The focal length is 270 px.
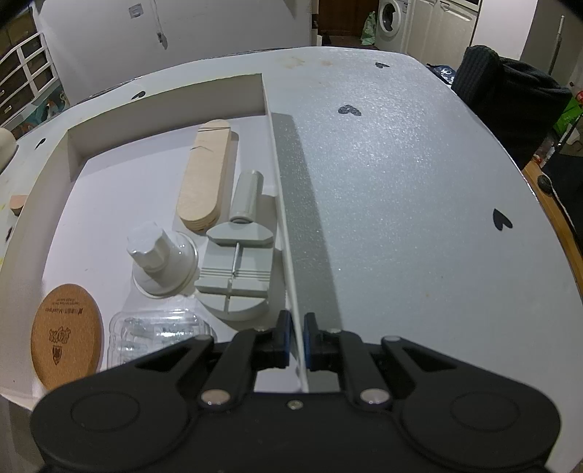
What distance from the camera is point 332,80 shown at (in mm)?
330

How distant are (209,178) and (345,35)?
10.703 ft

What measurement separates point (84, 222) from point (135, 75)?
1.034 metres

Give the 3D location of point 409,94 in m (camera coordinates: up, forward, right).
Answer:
(0.227, 0.318, 0.160)

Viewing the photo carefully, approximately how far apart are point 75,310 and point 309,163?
242 mm

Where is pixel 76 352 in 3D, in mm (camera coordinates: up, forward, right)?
(-76, 142, -167)

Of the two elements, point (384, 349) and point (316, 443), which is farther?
point (384, 349)

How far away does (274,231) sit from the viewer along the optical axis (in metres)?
0.200

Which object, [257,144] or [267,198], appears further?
[257,144]

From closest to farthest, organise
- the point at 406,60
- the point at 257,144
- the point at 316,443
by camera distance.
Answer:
the point at 316,443, the point at 257,144, the point at 406,60

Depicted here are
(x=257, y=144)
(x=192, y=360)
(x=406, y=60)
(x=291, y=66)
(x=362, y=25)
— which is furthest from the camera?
(x=362, y=25)

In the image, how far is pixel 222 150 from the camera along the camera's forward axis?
228 mm

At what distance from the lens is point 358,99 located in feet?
0.993

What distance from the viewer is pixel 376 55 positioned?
15.59 inches

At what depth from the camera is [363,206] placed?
21.5cm

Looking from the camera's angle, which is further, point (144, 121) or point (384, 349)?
point (144, 121)

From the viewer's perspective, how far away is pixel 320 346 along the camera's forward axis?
90 millimetres

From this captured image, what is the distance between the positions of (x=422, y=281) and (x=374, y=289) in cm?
3.8

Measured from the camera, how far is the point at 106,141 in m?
0.263

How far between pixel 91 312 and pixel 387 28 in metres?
2.977

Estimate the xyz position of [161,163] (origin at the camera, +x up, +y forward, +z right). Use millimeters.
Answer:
(93, 246, -141)

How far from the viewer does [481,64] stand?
0.882ft

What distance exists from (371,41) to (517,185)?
3.040 m
